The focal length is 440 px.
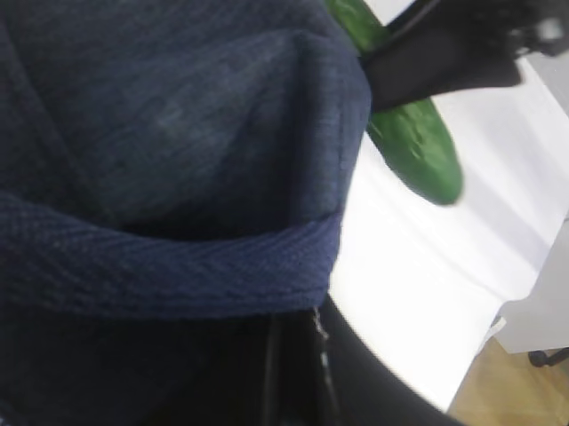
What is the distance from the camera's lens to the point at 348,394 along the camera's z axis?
68mm

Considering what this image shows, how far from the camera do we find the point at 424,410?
0.209 feet

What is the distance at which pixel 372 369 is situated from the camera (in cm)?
7.6

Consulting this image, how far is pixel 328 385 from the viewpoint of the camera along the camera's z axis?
71 mm

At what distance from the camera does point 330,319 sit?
3.64 inches

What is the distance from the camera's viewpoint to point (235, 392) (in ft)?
0.225

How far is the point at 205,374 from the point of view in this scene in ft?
0.244

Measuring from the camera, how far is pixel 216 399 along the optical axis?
6.6cm

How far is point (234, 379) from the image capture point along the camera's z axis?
0.072 meters
